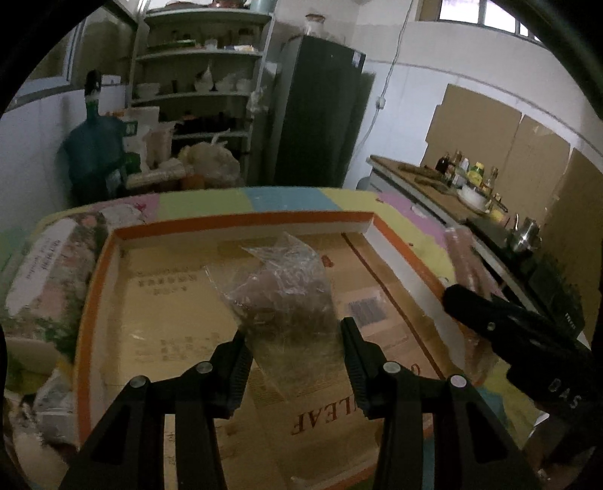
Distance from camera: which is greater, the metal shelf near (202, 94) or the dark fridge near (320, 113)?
dark fridge
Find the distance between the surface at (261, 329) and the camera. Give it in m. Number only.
0.086
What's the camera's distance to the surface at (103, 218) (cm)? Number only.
16.0
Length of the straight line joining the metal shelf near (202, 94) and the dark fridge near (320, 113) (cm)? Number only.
91.7
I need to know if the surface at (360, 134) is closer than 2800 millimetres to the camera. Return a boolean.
True
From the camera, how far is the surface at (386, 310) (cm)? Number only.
20.1
